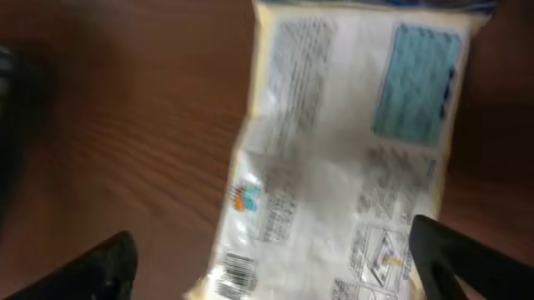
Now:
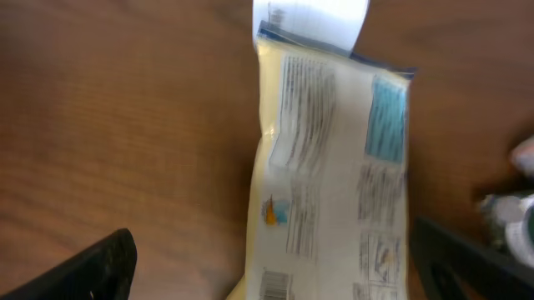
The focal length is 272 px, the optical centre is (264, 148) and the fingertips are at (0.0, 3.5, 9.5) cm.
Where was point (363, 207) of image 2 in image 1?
[365, 197]
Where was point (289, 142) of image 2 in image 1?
[269, 125]
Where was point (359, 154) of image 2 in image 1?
[364, 135]
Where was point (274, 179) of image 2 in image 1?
[247, 167]
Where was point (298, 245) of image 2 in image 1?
[268, 233]
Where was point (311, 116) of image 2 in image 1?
[296, 93]
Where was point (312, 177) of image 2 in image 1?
[293, 164]
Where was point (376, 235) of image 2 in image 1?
[381, 231]
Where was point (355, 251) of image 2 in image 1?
[345, 246]
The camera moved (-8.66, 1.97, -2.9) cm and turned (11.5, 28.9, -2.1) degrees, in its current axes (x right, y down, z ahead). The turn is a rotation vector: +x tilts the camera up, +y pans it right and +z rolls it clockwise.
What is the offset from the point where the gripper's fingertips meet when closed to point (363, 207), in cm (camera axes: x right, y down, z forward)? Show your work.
Same point in image 1: (365, 197)
Lens distortion: small
Without the rotation = (365, 197) rotated by (-11.5, -28.9, 2.1) degrees = (221, 254)
Disparity in x = 221 - 363 = -142 px
Pixels from centre = 221 - 264 = -43 px
Depth = (focal length * move right - pixels from centre * move ahead) / disparity = (272 * (-8.66) - (-43) * (-2.9)) / (-142) = (-2355.52 - 124.7) / (-142) = -2480.22 / (-142) = 17.5 cm
Right of the camera = (x - centre x) * depth / focal length = (363 - 264) * 17.5 / 272 = 6.4 cm
Down from the camera = (y - centre y) * depth / focal length = (207 - 148) * 17.5 / 272 = 3.8 cm
Offset = (right, down, depth) - fingertips = (6.4, 3.8, 17.5) - (0.0, 3.5, 9.5) = (6.4, 0.3, 8.0) cm
Between the fingers? no
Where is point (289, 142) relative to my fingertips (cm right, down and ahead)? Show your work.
Same point in image 1: (269, 125)
Lens distortion: small
Without the rotation = (269, 125) rotated by (-11.5, -28.9, 2.1) degrees = (119, 179)
Disparity in x = 119 - 289 = -170 px
Pixels from centre = 119 - 264 = -145 px
Depth = (focal length * move right - pixels from centre * move ahead) / disparity = (272 * (-8.66) - (-145) * (-2.9)) / (-170) = (-2355.52 - 420.5) / (-170) = -2776.02 / (-170) = 16.3 cm
Right of the camera = (x - centre x) * depth / focal length = (289 - 264) * 16.3 / 272 = 1.5 cm
Down from the camera = (y - centre y) * depth / focal length = (142 - 148) * 16.3 / 272 = -0.4 cm
Offset = (right, down, depth) - fingertips = (1.5, -0.4, 16.3) - (0.0, 3.5, 9.5) = (1.5, -3.9, 6.8) cm
Between the fingers? no
